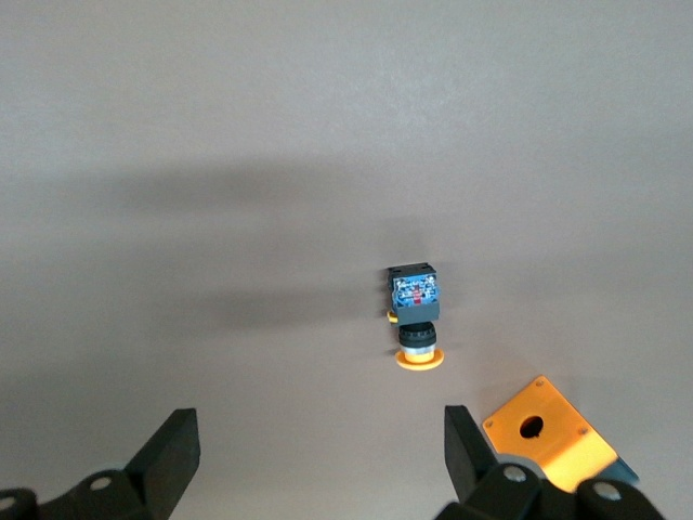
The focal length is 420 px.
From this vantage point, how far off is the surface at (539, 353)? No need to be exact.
36 centimetres.
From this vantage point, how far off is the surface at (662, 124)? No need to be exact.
31 centimetres.
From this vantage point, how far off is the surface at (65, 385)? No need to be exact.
34 centimetres.
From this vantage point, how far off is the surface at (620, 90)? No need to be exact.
30 centimetres.
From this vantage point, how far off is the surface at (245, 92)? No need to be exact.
28 centimetres.
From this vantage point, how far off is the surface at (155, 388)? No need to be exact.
35 centimetres.
